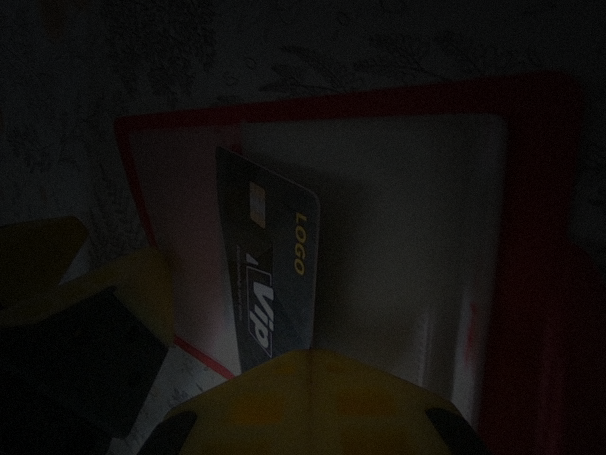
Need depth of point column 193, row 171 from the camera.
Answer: Approx. 13.9 cm.
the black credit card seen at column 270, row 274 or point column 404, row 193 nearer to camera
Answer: Point column 404, row 193.
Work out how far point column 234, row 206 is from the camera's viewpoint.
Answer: Approx. 11.3 cm.
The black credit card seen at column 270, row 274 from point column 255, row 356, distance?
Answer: Approx. 3.3 cm.
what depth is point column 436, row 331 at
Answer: Approx. 8.5 cm.
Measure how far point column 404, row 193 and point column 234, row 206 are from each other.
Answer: Approx. 5.3 cm.
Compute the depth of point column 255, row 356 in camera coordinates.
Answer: Approx. 12.0 cm.
